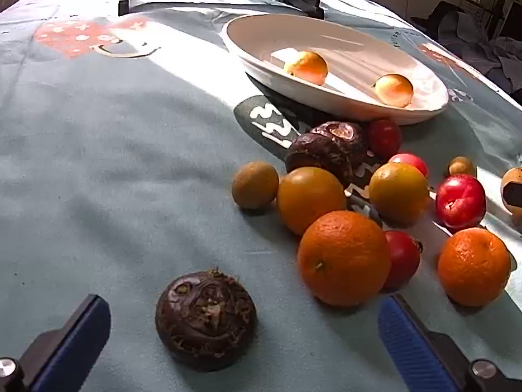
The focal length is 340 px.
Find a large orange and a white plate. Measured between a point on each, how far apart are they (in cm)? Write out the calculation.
Large orange: at (343, 250), depth ≈ 14.0 cm
White plate: at (263, 40), depth ≈ 38.2 cm
Offset in the image plane ≈ 21.3 cm
Depth offset = 38.2 - 14.0 = 24.2 cm
Straight-line distance = √(offset in the image plane² + depth offset²) = √(21.3² + 24.2²) = 32.2 cm
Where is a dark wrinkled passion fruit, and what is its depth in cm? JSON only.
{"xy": [204, 313], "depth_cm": 12.8}
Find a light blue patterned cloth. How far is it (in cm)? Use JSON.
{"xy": [36, 174], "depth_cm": 19.3}
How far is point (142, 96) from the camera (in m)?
0.27
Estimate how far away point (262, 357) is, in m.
0.14
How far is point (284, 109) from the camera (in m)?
0.29
